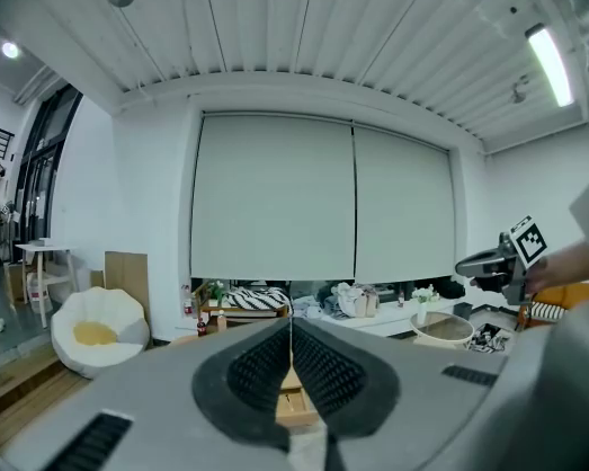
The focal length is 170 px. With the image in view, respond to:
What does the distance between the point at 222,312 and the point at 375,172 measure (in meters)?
2.132

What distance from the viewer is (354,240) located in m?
1.831

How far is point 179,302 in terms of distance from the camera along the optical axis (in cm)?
139.7

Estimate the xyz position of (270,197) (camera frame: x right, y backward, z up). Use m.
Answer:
(-0.244, -1.722, 0.391)

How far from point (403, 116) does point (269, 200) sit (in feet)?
6.444

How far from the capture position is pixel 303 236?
5.770ft

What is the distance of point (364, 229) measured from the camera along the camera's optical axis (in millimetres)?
1849

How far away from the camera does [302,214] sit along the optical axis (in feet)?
5.774

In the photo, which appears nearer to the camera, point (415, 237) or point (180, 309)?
point (180, 309)

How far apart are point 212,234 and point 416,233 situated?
245.0 centimetres

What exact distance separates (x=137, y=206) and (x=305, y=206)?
1.753 metres

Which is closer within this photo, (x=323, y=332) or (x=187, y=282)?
(x=323, y=332)

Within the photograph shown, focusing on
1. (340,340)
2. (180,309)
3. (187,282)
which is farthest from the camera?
(187,282)

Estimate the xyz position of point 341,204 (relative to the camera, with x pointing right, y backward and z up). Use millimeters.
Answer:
(520, -1818, 341)

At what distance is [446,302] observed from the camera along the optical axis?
181.8cm

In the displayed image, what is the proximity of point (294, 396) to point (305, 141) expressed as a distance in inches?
87.13

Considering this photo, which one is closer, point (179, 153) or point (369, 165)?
point (179, 153)

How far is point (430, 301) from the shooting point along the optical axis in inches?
73.65

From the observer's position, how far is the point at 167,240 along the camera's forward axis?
1390 mm

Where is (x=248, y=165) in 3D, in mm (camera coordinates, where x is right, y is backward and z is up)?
(-488, -1695, 749)

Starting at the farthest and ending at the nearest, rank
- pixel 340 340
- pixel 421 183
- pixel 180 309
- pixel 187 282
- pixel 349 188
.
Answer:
pixel 421 183, pixel 349 188, pixel 187 282, pixel 180 309, pixel 340 340

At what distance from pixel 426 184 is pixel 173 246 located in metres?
3.142

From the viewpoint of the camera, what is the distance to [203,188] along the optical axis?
1.638m
